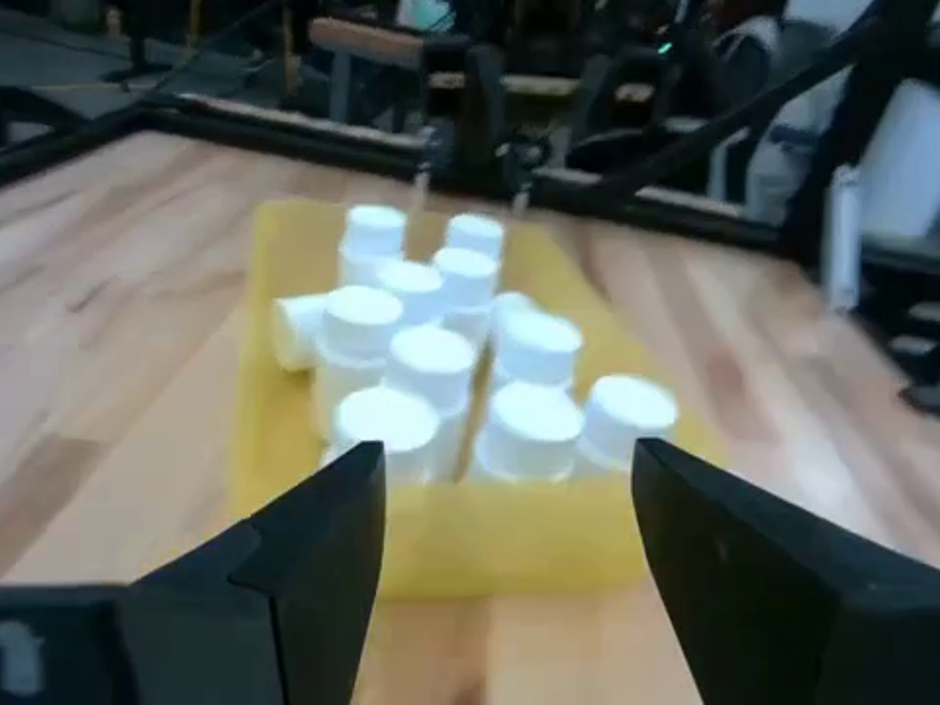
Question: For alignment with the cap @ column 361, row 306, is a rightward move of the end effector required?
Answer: no

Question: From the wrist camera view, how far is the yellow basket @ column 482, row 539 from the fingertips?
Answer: 128mm

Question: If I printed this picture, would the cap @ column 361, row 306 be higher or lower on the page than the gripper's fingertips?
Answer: higher

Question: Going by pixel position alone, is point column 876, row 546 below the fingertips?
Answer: yes

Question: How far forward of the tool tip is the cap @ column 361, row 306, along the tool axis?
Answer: 179mm

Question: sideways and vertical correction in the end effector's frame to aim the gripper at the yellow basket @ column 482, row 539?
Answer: left: 2mm, then down: 84mm

